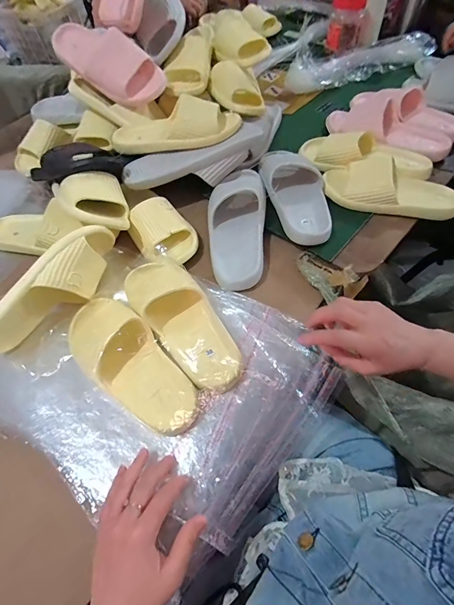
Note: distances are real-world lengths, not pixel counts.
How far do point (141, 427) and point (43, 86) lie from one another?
0.96m

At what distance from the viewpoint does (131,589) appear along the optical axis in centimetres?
30.7

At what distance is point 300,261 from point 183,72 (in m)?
0.48

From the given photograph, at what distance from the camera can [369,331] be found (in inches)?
14.86

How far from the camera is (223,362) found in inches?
18.39

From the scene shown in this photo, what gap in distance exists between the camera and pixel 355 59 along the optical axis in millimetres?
917

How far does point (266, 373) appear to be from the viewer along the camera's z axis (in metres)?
0.47

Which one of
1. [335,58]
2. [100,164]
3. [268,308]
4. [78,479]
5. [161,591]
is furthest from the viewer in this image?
[335,58]

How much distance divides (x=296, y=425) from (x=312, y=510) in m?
0.10

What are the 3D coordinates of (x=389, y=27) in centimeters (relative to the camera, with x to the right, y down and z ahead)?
(49.3, -83.5, 101.8)

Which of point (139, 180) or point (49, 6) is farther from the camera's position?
point (49, 6)

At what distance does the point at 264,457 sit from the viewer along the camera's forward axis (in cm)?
42.5

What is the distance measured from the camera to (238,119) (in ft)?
2.17

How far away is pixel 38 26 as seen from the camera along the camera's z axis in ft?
6.93

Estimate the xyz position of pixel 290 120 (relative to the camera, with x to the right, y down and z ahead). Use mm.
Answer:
(158, -449, 828)

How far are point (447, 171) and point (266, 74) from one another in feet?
1.87

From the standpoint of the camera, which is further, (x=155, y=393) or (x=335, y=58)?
(x=335, y=58)

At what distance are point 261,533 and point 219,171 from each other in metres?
0.59

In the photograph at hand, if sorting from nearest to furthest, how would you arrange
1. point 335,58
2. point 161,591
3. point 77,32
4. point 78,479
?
point 161,591 < point 78,479 < point 77,32 < point 335,58

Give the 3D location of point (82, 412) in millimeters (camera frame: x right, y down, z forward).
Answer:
(-193, 147, 448)

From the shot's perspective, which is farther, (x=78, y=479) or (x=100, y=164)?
(x=100, y=164)

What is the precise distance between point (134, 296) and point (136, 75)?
45.0cm

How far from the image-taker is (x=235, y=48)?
2.333 feet
